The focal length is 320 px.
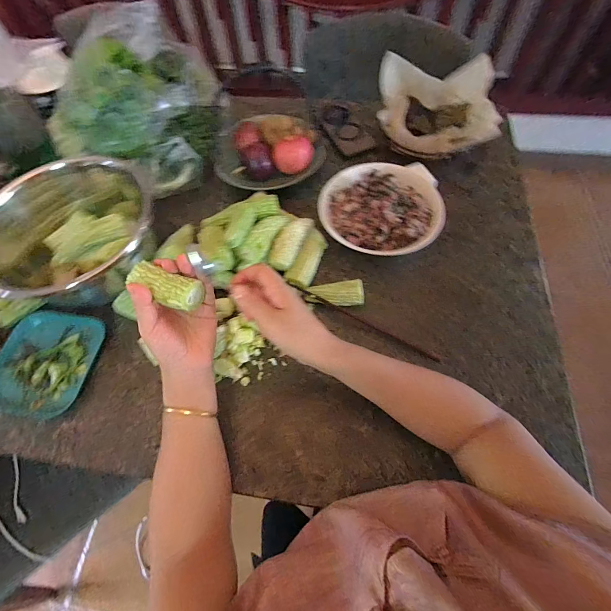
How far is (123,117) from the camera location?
0.518m

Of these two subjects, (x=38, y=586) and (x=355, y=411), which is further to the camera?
(x=38, y=586)

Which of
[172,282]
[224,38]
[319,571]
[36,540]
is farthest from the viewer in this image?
[224,38]

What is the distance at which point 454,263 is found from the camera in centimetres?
52.4

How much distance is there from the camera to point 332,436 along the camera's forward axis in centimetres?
41.4

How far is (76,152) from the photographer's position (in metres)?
0.591

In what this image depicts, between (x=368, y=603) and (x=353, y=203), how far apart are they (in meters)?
0.468

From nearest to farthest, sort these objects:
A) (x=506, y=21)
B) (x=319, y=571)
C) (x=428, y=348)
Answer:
(x=319, y=571) < (x=428, y=348) < (x=506, y=21)

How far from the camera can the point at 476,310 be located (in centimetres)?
47.9

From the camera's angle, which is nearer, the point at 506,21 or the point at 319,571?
the point at 319,571

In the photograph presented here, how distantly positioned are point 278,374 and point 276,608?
241 mm

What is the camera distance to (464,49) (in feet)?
3.048

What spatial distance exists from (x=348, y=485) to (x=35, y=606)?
1113mm

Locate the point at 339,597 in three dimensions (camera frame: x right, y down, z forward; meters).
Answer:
(0.027, 0.231, 0.255)

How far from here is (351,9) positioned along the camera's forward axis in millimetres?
1197

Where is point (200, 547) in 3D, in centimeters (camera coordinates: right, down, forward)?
(-10.6, 24.4, 32.6)

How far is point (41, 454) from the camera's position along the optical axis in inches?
16.53

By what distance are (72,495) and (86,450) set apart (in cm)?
40.8

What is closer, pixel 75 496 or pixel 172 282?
pixel 172 282

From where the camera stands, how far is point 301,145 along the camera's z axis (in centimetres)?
56.8

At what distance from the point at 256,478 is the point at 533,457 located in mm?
295

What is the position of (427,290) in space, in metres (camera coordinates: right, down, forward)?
(0.189, -0.024, 0.501)

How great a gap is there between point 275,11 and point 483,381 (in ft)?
4.997
